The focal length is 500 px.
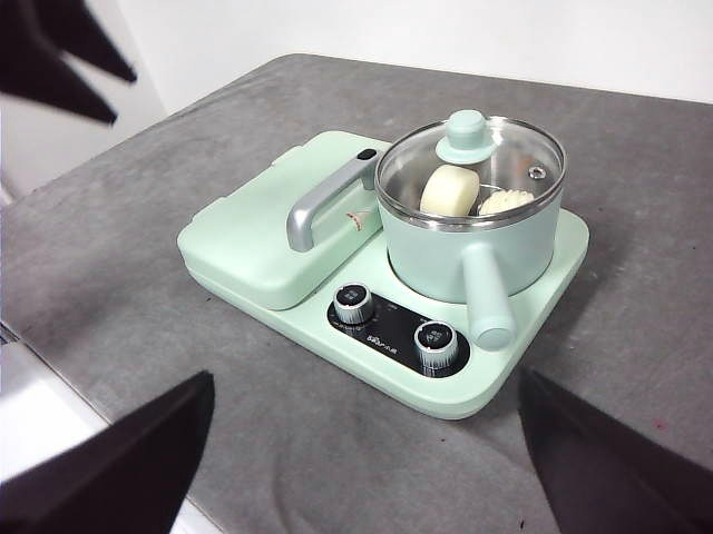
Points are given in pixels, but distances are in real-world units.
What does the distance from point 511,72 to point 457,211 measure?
0.528 meters

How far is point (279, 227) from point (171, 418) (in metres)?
0.406

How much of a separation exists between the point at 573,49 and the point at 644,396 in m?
0.581

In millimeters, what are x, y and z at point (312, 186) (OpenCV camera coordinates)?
(-57, -86, 541)

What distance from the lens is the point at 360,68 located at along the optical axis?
100.9cm

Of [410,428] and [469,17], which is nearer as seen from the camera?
[410,428]

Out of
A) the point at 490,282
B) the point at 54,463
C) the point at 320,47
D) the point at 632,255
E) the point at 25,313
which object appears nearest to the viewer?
the point at 54,463

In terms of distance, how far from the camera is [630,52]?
72.6cm

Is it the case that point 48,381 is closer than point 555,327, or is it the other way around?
point 555,327

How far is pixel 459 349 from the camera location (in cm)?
39.1

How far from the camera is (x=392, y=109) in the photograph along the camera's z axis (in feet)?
2.795

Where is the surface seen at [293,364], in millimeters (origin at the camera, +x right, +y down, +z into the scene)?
(-69, 95, 481)

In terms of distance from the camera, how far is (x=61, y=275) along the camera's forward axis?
650 millimetres

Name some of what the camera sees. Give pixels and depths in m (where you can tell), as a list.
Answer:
- ridged white bun (506, 201): 0.411 m
- glass lid (480, 150)
- gray table (168, 257): 0.643 m
- smooth cream bun (448, 191): 0.442 m

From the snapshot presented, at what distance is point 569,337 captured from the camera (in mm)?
452

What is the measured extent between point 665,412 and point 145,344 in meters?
0.487

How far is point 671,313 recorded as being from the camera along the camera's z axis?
1.490ft

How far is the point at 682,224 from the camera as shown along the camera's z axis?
53.4cm
